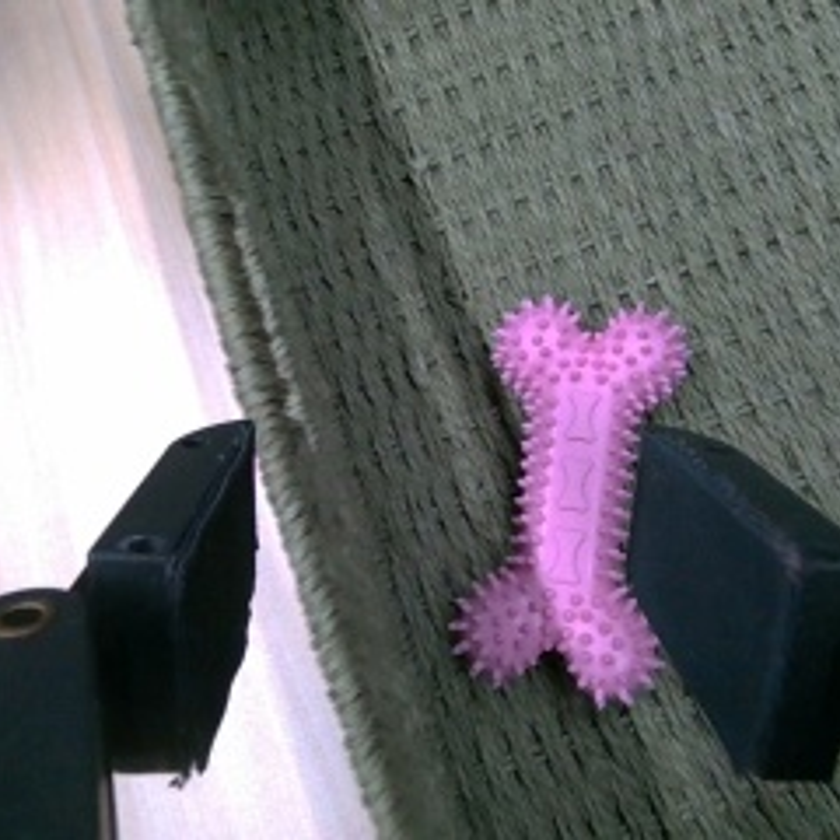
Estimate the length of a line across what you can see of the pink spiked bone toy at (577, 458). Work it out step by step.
Real size ≈ 9.3 cm
Edges: (555, 650), (592, 330)
Size in pixels = √((592 − 555)² + (650 − 330)²) = 322 px
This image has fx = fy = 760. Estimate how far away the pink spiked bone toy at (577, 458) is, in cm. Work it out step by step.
Depth = focal length × real size ÷ size in pixels = 760 × 9.3 ÷ 322 = 22.0 cm
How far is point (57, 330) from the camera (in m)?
0.30
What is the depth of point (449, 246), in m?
0.27
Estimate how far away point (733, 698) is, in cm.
7.7
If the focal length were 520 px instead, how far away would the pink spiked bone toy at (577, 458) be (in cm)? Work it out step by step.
Depth = focal length × real size ÷ size in pixels = 520 × 9.3 ÷ 322 = 15.0 cm
